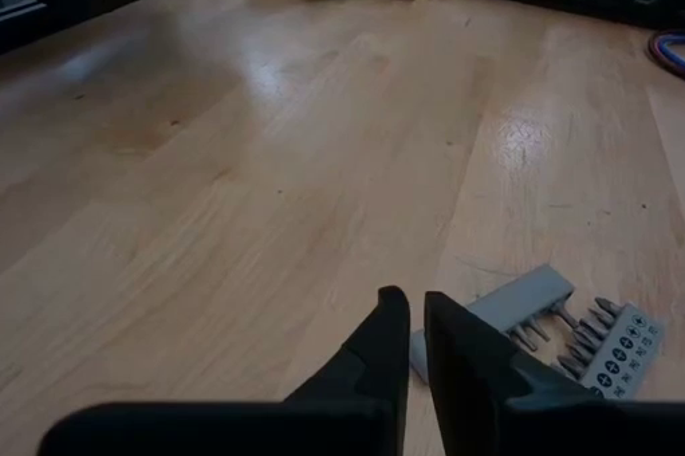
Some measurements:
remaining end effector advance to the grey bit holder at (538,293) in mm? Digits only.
79
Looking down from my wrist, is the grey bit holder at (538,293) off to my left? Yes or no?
No.
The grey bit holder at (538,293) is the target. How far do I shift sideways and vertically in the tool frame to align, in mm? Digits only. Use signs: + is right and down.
[64, 36]
